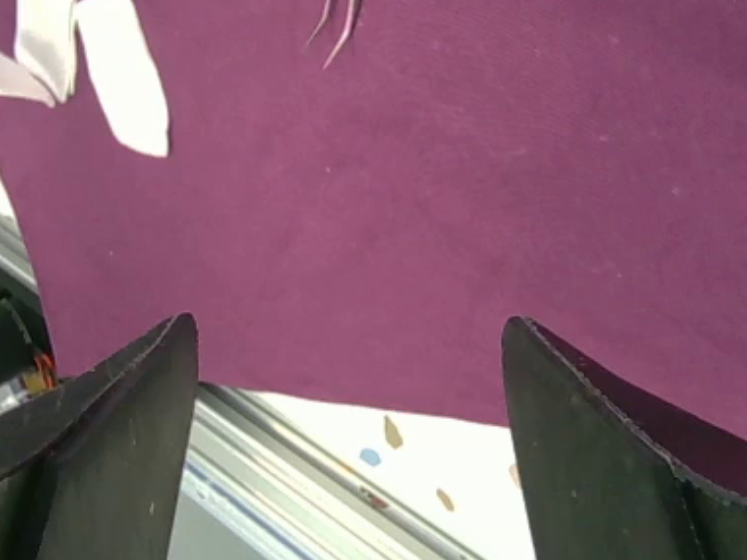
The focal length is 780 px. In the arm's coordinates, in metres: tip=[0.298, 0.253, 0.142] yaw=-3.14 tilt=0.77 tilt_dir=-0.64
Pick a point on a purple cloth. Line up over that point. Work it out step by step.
Purple cloth: pixel (643, 107)
Where the gripper would land: (603, 157)
Offset right in the image ≈ 0.010 m
Offset up in the image ≈ 0.018 m
Image right, in the arm's axes = (cos(yaw), sin(yaw)) = (cos(-3.14), sin(-3.14)) = (-1.000, -0.002)
Image up, in the arm's axes = (-sin(yaw), cos(yaw)) = (0.002, -1.000)
Move = offset right · image right + offset up · image up = 0.010 · (-1.000, -0.002) + 0.018 · (0.002, -1.000) = (-0.010, -0.018) m
Goal = tip + move = (0.298, 0.253) + (-0.010, -0.018) = (0.288, 0.235) m
Distance to move = √((-0.010)² + (-0.018)²) = 0.021 m
Lined up already (within 0.02 m)? 0.021 ≥ 0.02, so no
